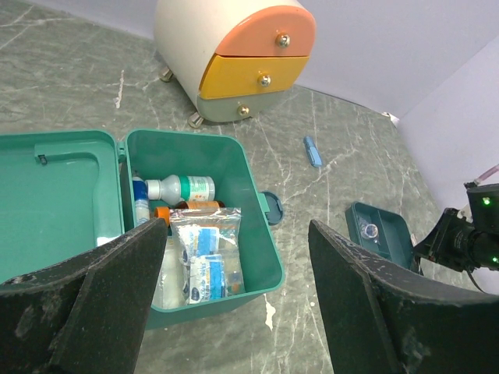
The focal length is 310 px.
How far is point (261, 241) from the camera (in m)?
0.380
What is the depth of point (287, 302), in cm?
47.0
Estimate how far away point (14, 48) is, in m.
0.498
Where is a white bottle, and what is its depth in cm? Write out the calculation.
Position in the image: (175, 188)
Opposite edges: (148, 193), (213, 185)
Apparent size = √((213 - 148)² + (193 - 185)²) = 65 px
True size ≈ 9.7 cm
Depth = focal length · true size / apparent size = 310 · 9.7 / 65 = 46.3 cm
